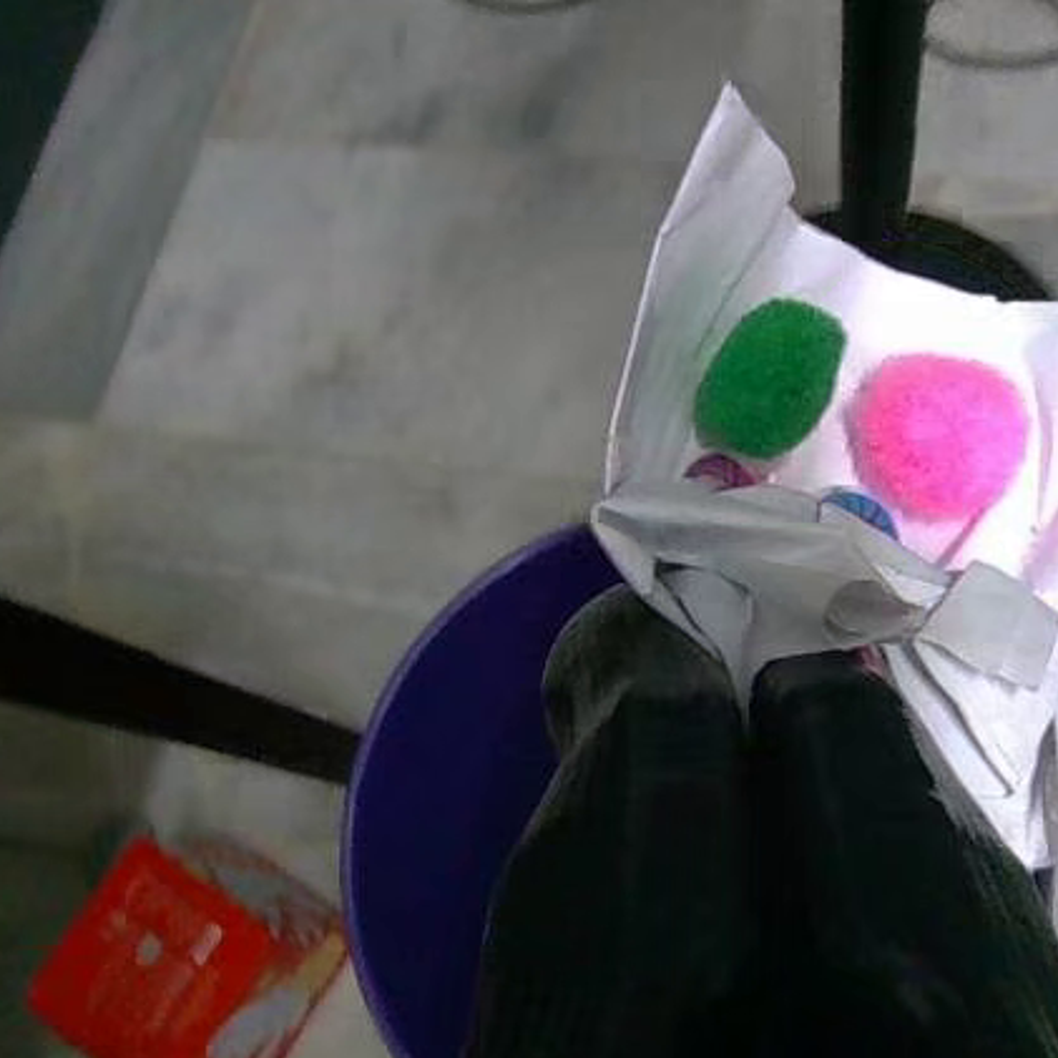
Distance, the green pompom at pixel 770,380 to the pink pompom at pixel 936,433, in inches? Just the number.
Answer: 0.8
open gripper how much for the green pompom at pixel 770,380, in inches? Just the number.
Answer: 0.6
